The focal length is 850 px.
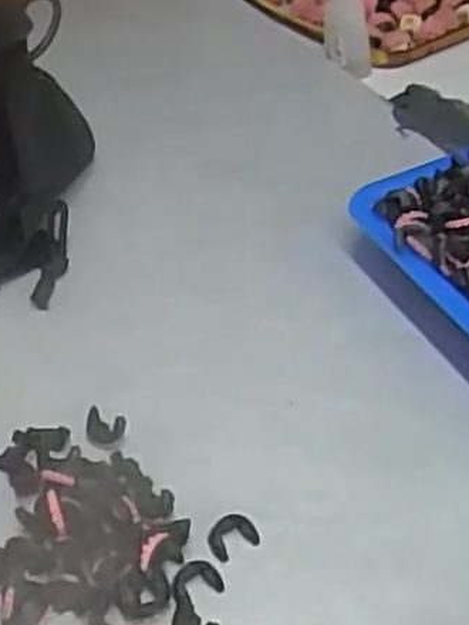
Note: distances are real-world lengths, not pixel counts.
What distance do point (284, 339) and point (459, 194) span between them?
0.324 ft

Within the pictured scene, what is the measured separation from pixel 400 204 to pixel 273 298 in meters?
0.071

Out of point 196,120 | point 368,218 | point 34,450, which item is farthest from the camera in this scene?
point 196,120

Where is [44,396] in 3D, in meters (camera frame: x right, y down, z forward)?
(-0.075, 0.033, 0.345)

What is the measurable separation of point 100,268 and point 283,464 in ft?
0.503

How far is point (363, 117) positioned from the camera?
0.494m

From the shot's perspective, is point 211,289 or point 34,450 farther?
point 211,289

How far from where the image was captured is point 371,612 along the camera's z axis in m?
0.269

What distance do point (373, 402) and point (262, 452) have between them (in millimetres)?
48

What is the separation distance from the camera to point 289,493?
1.005ft

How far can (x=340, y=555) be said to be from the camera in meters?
0.285

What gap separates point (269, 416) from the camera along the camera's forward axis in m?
0.336

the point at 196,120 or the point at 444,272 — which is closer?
the point at 444,272

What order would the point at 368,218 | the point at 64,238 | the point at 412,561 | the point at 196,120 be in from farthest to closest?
1. the point at 196,120
2. the point at 64,238
3. the point at 368,218
4. the point at 412,561

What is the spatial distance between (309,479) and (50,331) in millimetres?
141

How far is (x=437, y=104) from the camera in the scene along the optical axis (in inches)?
19.24

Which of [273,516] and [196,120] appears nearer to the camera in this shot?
[273,516]

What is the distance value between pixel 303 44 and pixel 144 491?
0.376m

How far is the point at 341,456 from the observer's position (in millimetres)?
316

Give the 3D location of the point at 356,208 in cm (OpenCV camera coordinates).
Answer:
(5.5, -4.7, 37.9)

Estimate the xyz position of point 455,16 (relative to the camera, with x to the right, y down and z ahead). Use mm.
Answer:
(150, -200, 556)

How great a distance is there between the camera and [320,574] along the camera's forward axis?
0.922 feet

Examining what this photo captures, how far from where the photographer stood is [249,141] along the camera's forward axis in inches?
19.95
